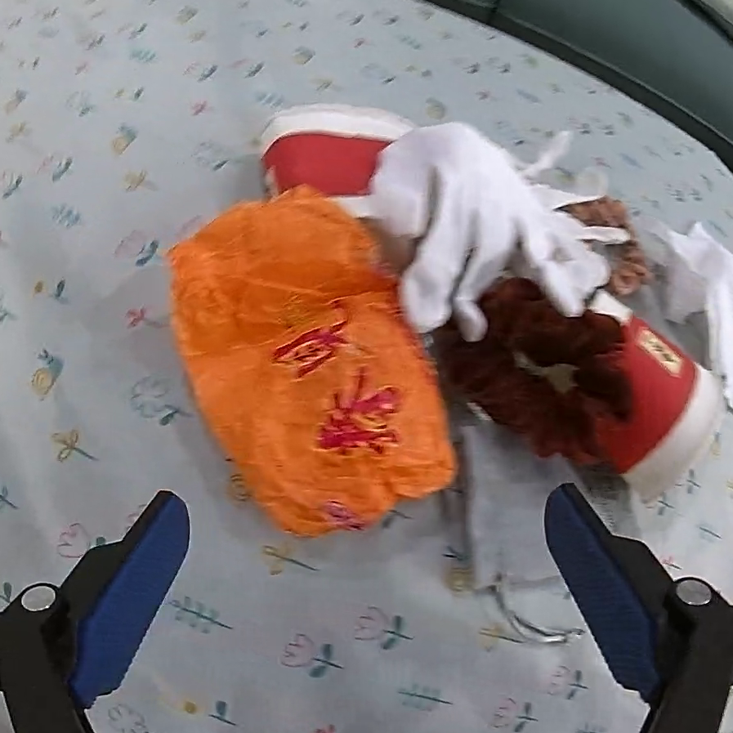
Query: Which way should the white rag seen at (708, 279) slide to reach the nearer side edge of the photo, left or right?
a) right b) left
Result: a
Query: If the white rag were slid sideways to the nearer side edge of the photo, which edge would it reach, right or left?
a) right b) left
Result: a
